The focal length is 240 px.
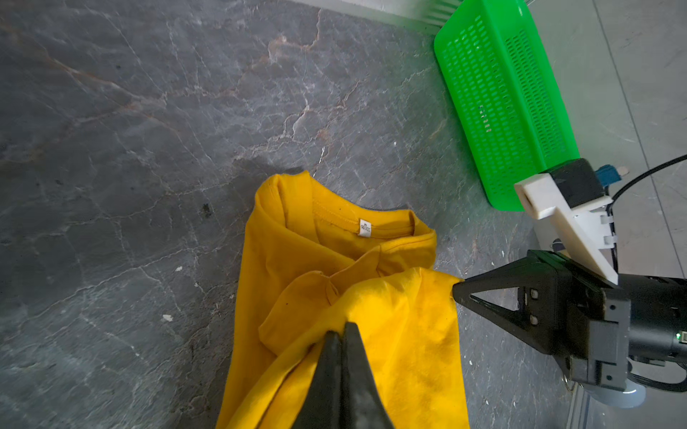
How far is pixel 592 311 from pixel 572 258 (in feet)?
0.136

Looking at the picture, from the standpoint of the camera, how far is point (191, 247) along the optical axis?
156mm

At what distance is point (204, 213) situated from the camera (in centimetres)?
16.5

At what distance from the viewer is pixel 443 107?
1.275 ft

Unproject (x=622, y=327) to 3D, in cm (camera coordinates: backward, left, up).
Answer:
(-15.3, -17.8, -7.3)

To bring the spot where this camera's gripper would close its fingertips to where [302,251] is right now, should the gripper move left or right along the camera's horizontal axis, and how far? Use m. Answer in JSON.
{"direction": "left", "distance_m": 0.031}

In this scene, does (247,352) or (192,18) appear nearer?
(247,352)

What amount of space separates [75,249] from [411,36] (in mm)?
440

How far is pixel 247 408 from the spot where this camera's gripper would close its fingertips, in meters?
0.046

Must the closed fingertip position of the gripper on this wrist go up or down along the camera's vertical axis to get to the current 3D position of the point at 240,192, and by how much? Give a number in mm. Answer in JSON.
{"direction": "up", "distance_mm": 60}

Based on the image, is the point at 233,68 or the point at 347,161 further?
the point at 347,161

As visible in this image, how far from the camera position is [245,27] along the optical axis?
0.210m

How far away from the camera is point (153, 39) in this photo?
16.6 cm

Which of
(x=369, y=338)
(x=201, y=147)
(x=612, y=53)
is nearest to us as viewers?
(x=369, y=338)

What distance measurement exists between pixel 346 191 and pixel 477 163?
0.929 feet

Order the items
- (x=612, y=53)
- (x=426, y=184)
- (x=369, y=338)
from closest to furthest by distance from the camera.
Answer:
(x=369, y=338), (x=426, y=184), (x=612, y=53)

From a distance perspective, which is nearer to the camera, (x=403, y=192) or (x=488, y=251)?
(x=403, y=192)

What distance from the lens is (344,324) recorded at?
0.307ft

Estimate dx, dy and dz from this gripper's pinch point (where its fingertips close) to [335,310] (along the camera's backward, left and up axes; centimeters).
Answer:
(-0.2, 0.3, 1.0)

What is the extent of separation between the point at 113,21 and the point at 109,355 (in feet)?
0.620

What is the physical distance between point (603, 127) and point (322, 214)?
583 millimetres

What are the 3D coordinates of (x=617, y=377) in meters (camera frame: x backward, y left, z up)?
(-0.155, -0.177, -0.104)

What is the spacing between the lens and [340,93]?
0.262 metres

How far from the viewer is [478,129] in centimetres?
37.8

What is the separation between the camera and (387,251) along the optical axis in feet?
0.736

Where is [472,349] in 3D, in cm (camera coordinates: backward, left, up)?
(-31.2, -16.8, -17.6)

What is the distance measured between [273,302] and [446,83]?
40.8cm
